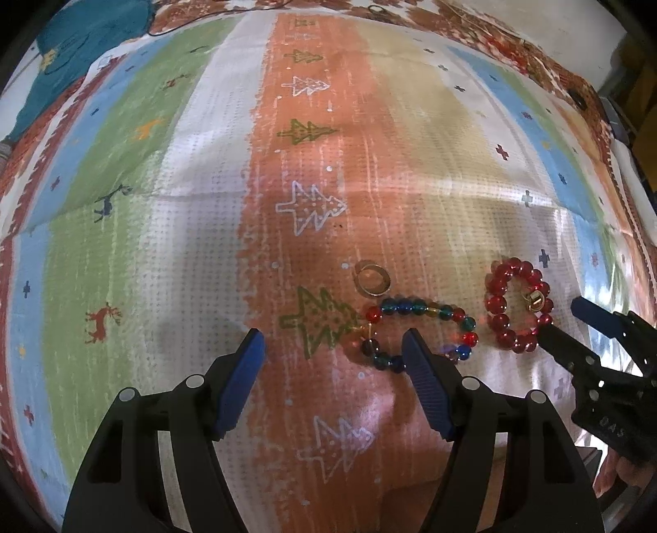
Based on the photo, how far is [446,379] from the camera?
7.6cm

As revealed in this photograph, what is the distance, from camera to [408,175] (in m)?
0.16

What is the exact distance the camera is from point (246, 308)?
0.12m

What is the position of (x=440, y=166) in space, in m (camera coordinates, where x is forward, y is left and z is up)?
(0.169, -0.082, 0.080)

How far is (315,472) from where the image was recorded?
9.6cm

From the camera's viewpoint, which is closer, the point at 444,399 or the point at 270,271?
the point at 444,399

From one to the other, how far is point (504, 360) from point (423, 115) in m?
0.21

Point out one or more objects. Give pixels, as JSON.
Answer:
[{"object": "multicolored bead bracelet", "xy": [419, 334]}]

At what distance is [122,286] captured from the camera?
111 mm

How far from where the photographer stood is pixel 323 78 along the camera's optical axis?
0.19 m

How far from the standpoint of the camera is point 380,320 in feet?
0.44

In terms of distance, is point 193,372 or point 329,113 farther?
point 329,113

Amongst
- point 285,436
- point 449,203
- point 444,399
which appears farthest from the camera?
point 449,203

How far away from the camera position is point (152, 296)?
0.372 ft

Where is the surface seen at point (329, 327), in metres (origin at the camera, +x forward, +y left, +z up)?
(0.127, 0.002, -0.029)

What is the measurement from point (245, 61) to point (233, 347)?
0.27m

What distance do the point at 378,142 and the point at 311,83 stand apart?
9.3cm

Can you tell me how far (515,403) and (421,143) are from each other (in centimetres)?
18.6
